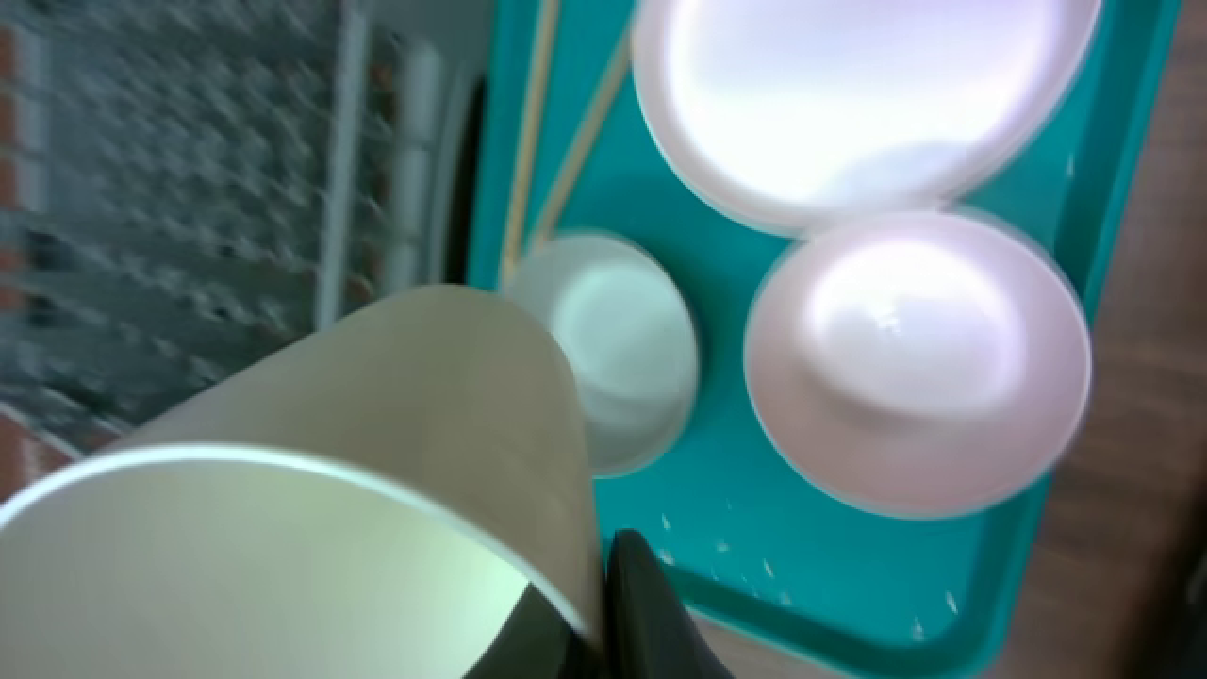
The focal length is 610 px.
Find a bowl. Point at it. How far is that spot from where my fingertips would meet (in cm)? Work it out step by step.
Where the fingertips would meet: at (596, 561), depth ≈ 9.5 cm
Bowl: at (919, 370), depth ≈ 26.5 cm
Ahead = object depth - fingertip depth = 26.5 - 9.5 = 17.0 cm
Right of the fingertips ≈ 14.0 cm
Down from the fingertips ≈ -2.0 cm
Distance = √(ahead² + right² + down²) = √(17.0² + 14.0² + (-2.0)²) = 22.1 cm
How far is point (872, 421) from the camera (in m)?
0.275
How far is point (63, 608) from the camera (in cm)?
7.7
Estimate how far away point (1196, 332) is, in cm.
22.9
